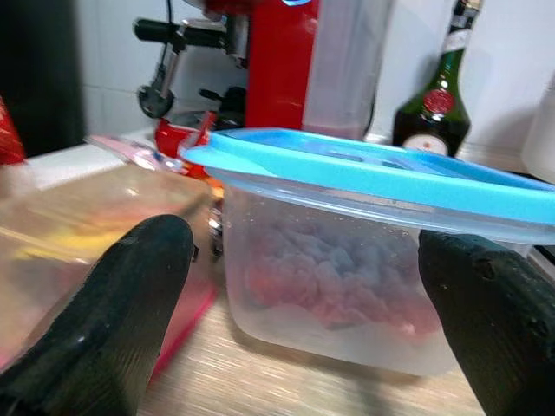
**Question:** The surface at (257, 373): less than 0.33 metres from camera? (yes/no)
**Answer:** yes

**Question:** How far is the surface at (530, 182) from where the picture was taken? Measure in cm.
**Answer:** 13.6 centimetres

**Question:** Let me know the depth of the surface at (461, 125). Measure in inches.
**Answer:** 17.7 inches

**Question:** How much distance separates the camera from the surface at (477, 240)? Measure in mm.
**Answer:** 88 millimetres

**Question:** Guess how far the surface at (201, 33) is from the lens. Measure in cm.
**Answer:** 45.1 centimetres

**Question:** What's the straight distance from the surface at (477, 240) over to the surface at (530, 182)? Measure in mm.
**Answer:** 70 millimetres

